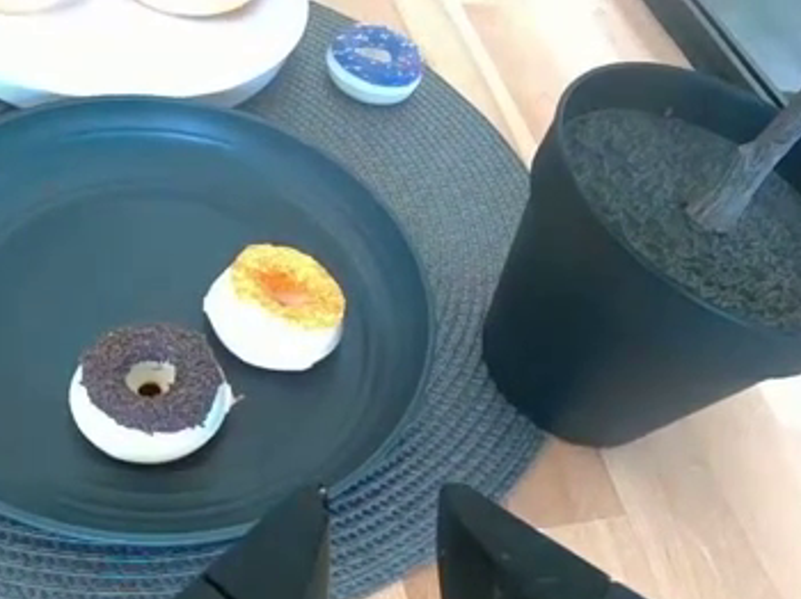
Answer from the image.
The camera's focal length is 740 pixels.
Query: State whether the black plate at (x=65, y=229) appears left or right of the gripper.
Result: left
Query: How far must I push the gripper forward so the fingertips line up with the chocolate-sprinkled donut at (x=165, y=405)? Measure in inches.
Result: 4.9
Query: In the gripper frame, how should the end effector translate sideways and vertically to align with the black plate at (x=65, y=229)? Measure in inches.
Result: left by 4.2, up by 0.8
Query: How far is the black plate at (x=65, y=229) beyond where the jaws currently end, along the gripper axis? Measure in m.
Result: 0.197
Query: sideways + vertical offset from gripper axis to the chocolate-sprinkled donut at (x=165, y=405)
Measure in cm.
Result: left by 5.8, down by 2.6
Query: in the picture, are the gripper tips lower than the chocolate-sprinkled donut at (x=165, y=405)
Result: yes
